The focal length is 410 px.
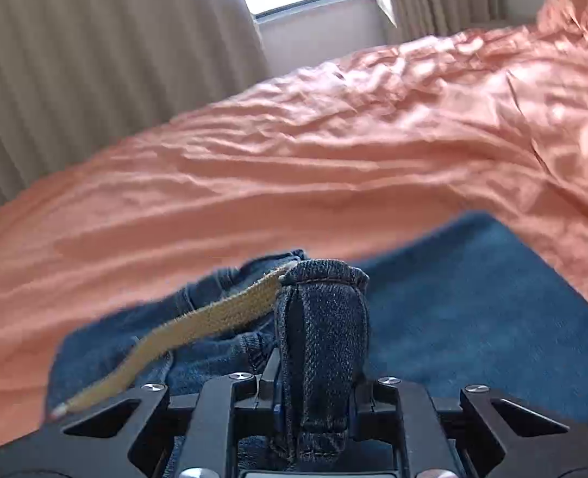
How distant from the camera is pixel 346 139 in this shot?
0.547 m

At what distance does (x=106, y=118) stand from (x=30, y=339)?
130.5 centimetres

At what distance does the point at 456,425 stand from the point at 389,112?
23.26 inches

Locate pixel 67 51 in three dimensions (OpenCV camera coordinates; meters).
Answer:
(-0.873, -0.729, 1.268)

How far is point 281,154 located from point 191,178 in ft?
0.471

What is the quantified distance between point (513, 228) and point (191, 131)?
69.7cm

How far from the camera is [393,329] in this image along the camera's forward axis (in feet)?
0.879

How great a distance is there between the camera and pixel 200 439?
0.071 m

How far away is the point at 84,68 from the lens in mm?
1326

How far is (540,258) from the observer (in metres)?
0.271

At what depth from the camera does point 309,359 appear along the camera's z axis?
10.9cm

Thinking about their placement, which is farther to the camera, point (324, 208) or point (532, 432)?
point (324, 208)

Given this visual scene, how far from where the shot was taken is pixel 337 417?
10.7cm

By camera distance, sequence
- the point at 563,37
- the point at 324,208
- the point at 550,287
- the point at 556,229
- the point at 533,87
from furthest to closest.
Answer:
the point at 563,37 > the point at 533,87 > the point at 324,208 > the point at 556,229 > the point at 550,287

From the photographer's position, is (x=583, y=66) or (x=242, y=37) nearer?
(x=583, y=66)

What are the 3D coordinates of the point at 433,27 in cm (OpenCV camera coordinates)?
(58.9, -93.0, 152.6)

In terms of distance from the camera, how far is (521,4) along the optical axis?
1.475 meters
